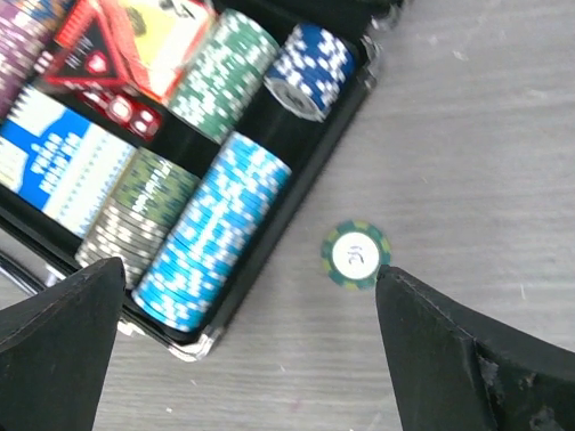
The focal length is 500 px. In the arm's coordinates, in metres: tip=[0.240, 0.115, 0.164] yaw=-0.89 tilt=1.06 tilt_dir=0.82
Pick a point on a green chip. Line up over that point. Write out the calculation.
Green chip: at (355, 247)
Going straight down, the gripper lands at: (312, 288)
Error right in the picture ~ 0.026 m
Error up in the picture ~ 0.024 m
Picture right, in the arm's axes = (cos(yaw), sin(yaw)) = (cos(-0.89), sin(-0.89)) = (0.629, -0.777)
Picture up, in the arm's axes = (-sin(yaw), cos(yaw)) = (0.777, 0.629)
Move = error right * picture right + error up * picture up = 0.026 * (0.629, -0.777) + 0.024 * (0.777, 0.629) = (0.035, -0.005) m
Target = tip + move = (0.240, 0.115) + (0.035, -0.005) = (0.275, 0.110) m
Length of the move = sqrt(0.035**2 + (-0.005)**2) = 0.035 m
Lined up already (within 0.02 m)? 0.035 >= 0.02, so no
